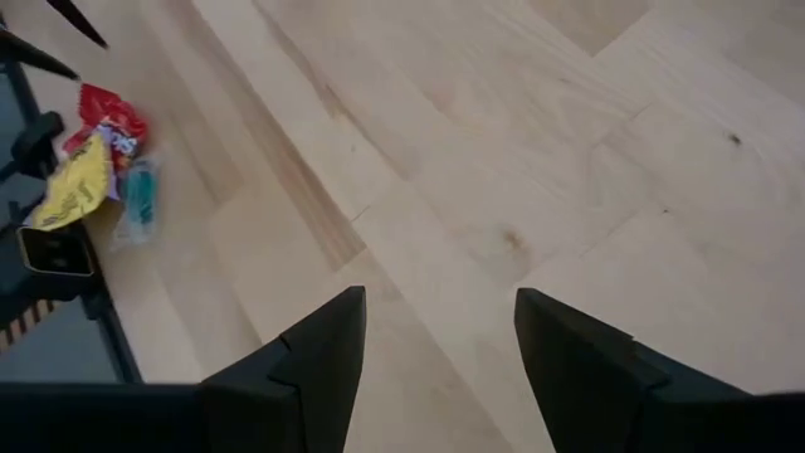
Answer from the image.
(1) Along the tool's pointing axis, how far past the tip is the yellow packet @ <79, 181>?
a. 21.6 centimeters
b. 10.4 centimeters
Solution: a
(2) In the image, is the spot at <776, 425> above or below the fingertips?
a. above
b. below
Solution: b
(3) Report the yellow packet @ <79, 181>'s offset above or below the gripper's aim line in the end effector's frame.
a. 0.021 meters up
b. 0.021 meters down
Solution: b
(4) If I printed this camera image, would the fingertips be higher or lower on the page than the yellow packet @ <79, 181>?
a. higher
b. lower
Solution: b
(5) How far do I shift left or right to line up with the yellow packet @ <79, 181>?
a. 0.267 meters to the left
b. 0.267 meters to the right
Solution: a
